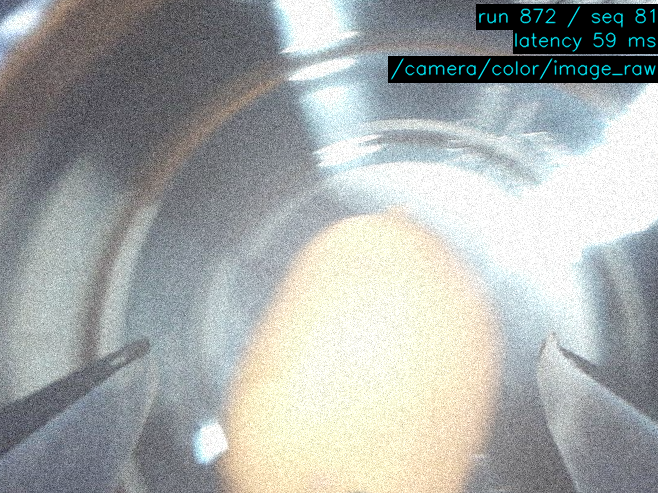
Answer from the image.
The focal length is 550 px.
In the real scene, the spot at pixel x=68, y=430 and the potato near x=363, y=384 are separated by 5 cm, point to point.
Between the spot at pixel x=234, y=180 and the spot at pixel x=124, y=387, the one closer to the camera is the spot at pixel x=124, y=387.
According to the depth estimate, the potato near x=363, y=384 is 11 cm from the camera.
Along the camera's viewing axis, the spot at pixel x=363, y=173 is 20 cm out.
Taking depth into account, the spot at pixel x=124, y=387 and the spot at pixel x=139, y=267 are 7 cm apart.
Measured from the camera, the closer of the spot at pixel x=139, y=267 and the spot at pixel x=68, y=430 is the spot at pixel x=68, y=430.
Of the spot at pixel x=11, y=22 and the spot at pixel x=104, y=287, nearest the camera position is the spot at pixel x=11, y=22.
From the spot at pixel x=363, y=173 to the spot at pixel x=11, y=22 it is 11 cm.
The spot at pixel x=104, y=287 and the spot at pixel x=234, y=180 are 5 cm apart.
